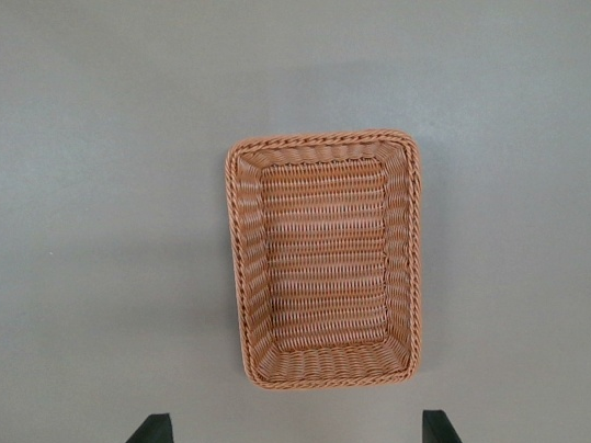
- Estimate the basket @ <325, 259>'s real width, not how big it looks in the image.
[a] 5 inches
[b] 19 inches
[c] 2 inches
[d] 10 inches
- d
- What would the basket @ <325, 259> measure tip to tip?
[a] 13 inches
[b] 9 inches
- a
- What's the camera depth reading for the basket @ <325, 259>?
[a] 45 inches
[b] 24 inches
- b
